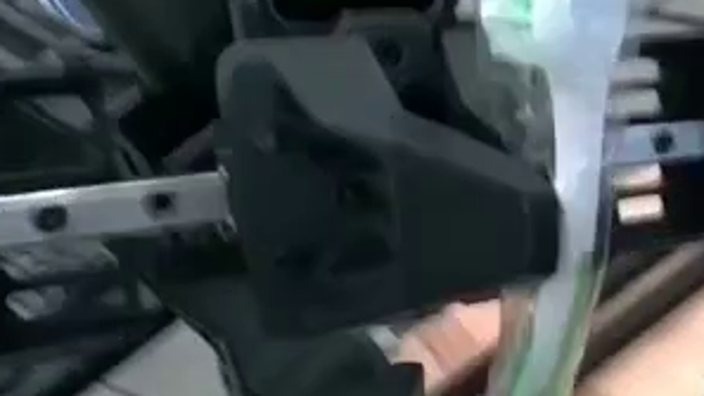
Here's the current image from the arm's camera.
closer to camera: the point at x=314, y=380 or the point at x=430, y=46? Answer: The point at x=430, y=46
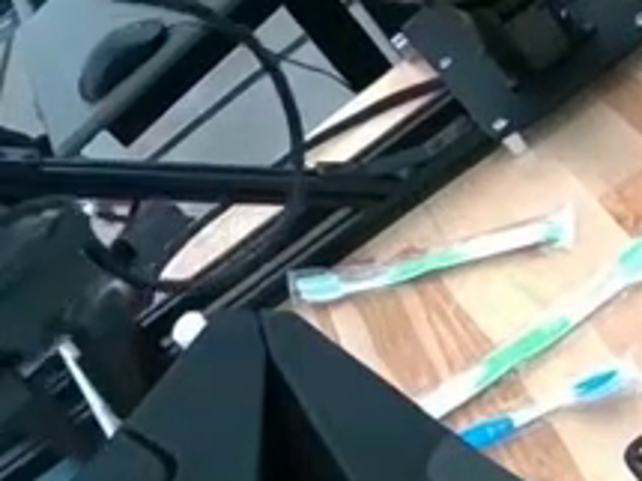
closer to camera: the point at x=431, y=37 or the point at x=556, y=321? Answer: The point at x=556, y=321
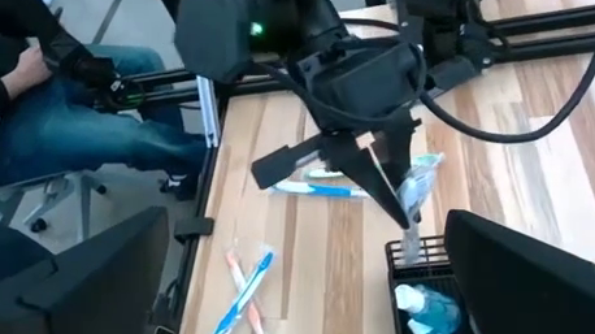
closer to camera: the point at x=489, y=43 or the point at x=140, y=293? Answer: The point at x=140, y=293
